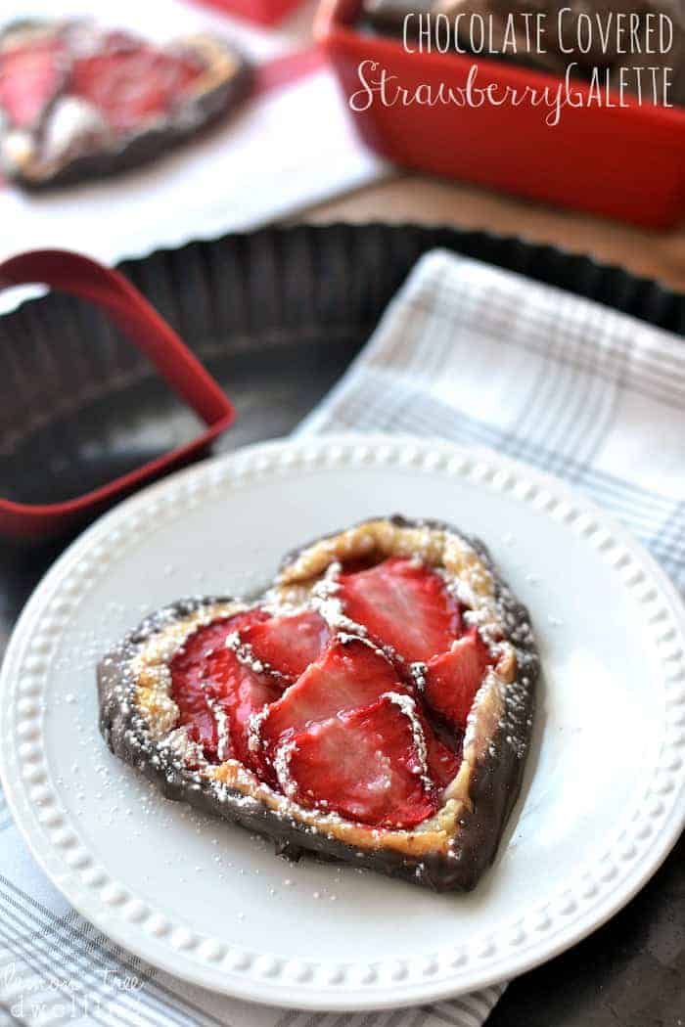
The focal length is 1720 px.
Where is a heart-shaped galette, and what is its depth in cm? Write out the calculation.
Position in the image: (341, 701)
Endpoints: (101, 701), (532, 704)
Span in the image = sqrt((532 - 101)**2 + (704 - 701)**2) = 431 px
Actual span ~ 10.0 cm
Depth = focal length * actual span / span in the image = 1720 * 10.0 / 431 = 39.9 cm
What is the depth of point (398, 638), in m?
0.410
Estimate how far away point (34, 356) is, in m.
0.512
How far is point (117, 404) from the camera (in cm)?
51.2
